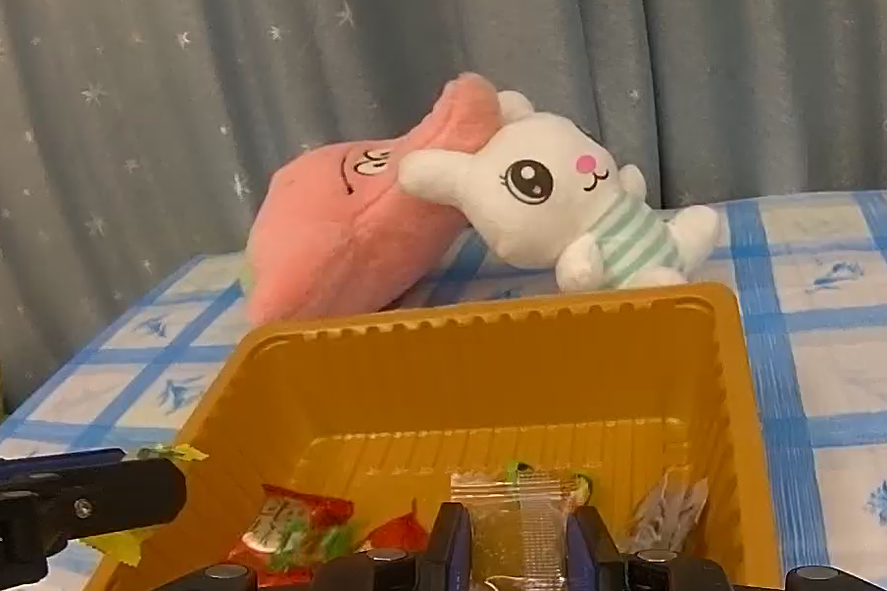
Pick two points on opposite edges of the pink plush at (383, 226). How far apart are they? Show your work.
True span ≈ 11.4 cm
Opposite edges: (342, 144), (412, 285)
Span in pixels = √((412 - 342)² + (285 - 144)²) = 157 px
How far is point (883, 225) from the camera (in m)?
0.530
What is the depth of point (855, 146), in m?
0.630
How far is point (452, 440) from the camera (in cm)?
39.2
